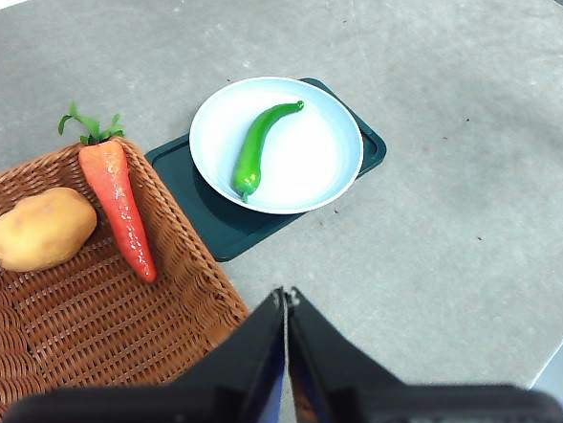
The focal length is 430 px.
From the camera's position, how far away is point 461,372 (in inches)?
16.21

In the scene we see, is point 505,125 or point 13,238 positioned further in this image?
point 505,125

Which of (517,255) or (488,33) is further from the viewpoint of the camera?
(488,33)

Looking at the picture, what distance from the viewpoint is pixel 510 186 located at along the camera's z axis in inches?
21.16

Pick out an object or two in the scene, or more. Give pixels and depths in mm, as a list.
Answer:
- brown woven wicker basket [89, 319]: 390 mm
- dark green rectangular tray [204, 208]: 474 mm
- rounded yellow-brown potato [42, 228]: 373 mm
- grey worktop [451, 233]: 493 mm
- round pale blue plate [326, 166]: 522 mm

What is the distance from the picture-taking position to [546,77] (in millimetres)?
656

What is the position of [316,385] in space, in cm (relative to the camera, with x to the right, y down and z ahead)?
(0.7, 3.2, 8.0)

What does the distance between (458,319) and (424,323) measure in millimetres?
36

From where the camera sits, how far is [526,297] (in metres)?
0.46

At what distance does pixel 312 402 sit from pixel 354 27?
0.68 meters

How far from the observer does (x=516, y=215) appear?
1.689 feet

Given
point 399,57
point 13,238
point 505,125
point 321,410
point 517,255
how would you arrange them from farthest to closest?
point 399,57, point 505,125, point 517,255, point 13,238, point 321,410

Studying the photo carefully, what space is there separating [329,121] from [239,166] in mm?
144

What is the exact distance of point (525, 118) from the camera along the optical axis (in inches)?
23.80

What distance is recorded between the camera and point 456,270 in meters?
0.47

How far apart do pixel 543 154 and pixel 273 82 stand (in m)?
0.37

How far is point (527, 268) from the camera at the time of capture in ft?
1.57

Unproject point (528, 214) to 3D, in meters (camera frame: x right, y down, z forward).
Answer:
(0.294, 0.004, 0.517)
